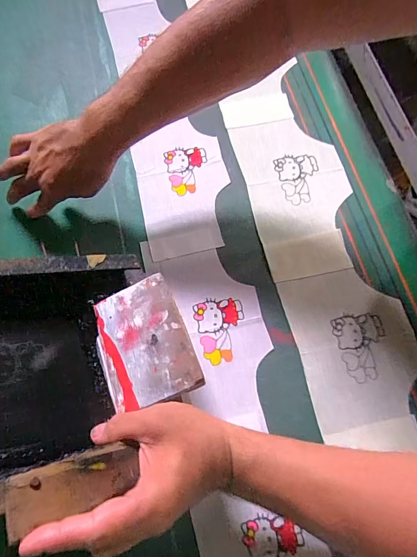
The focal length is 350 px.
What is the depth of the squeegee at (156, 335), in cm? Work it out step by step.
Opposite edges: (123, 290), (163, 402)
Real span ≈ 12.2 cm
Span in the image = √((163 − 123)² + (402 − 290)²) = 119 px
Distance = focal length × real span / span in the image = 350 × 12.2 / 119 = 35.9 cm
